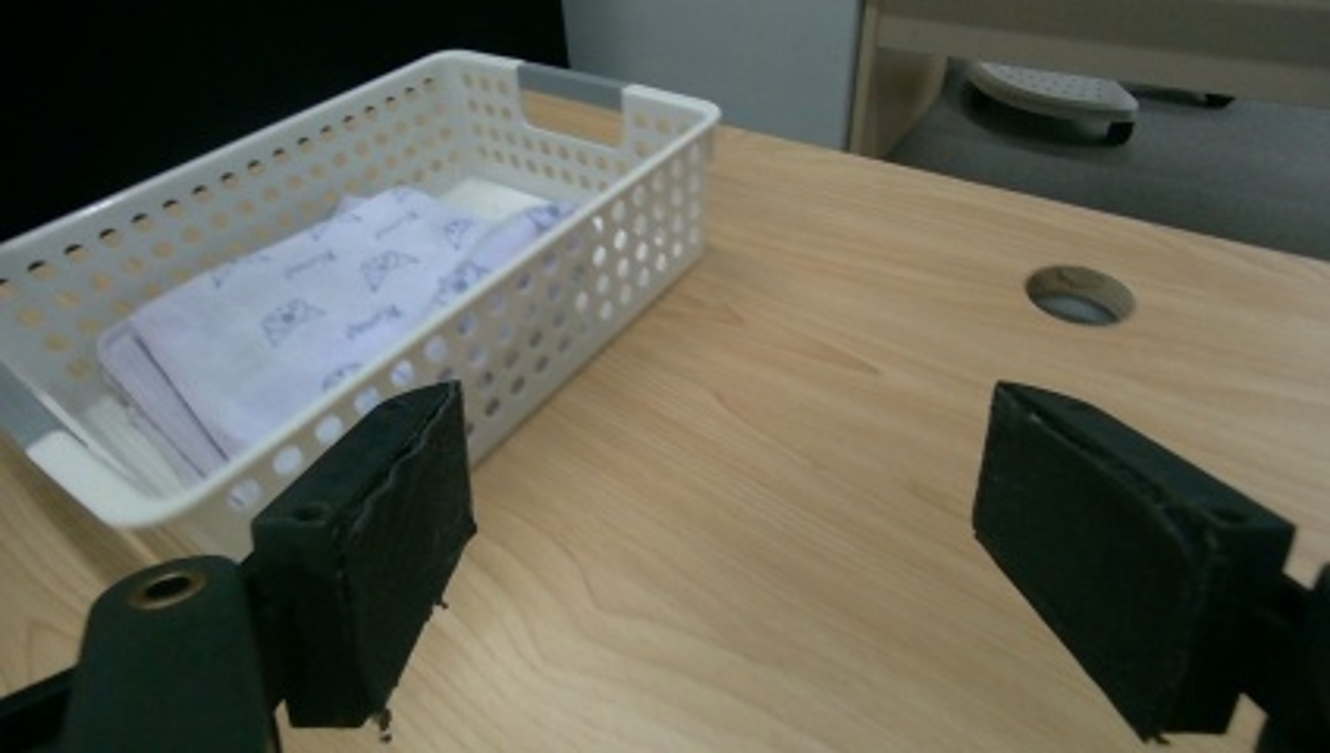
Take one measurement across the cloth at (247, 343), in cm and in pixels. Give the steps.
True span ~ 18.3 cm
Edge pixels: (132, 417), (458, 211)
Span in pixels = sqrt((458 - 132)**2 + (417 - 211)**2) = 386 px
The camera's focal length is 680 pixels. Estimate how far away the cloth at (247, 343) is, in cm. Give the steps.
Depth = focal length * true span / span in pixels = 680 * 18.3 / 386 = 32.2 cm
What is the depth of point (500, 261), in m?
0.321
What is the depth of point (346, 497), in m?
0.066
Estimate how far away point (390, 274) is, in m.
0.339
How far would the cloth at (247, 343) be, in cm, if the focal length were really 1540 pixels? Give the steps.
Depth = focal length * true span / span in pixels = 1540 * 18.3 / 386 = 73.0 cm
